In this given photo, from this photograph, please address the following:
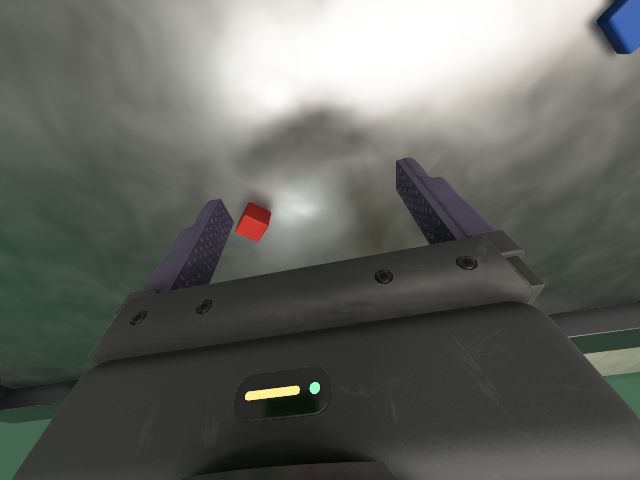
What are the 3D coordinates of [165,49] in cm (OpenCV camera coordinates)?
(-9.8, -12.1, 14.7)

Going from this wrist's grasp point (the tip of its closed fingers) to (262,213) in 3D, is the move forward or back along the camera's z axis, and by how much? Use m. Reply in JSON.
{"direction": "forward", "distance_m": 0.069}

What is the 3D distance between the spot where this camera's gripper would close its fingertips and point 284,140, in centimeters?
6.6

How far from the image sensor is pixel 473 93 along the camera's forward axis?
17.1 cm

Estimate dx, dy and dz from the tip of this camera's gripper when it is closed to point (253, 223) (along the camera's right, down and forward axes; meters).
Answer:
(-0.053, 0.015, 0.059)

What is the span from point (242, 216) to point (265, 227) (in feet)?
0.074

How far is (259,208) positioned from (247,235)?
28mm

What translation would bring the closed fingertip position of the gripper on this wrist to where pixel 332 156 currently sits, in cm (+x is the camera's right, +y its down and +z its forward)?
(1.8, -4.1, 4.7)

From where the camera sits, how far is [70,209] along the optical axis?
21.9 centimetres

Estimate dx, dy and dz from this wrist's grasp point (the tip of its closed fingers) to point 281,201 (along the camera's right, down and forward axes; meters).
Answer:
(-0.030, -0.007, 0.073)

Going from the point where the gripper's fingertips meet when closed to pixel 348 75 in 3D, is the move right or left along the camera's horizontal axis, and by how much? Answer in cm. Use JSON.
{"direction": "right", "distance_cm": 2.7}

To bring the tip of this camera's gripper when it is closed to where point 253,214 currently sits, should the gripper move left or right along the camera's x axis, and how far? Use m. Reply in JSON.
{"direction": "left", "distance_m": 0.053}

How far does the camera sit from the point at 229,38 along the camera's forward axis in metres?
0.145

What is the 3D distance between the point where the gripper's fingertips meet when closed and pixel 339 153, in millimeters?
67

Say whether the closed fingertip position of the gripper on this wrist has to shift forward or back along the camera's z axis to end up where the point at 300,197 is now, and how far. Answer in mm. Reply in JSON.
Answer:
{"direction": "forward", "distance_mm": 71}

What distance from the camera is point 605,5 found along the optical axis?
143 millimetres

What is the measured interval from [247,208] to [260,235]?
0.027m

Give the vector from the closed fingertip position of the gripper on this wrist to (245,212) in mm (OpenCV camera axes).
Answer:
(-59, 5, 57)

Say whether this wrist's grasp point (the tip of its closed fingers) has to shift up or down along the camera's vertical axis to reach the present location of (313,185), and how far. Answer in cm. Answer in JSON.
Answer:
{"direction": "up", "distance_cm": 2.0}

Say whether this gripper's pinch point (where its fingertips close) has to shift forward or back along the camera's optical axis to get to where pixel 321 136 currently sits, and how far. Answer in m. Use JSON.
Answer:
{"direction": "forward", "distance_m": 0.036}
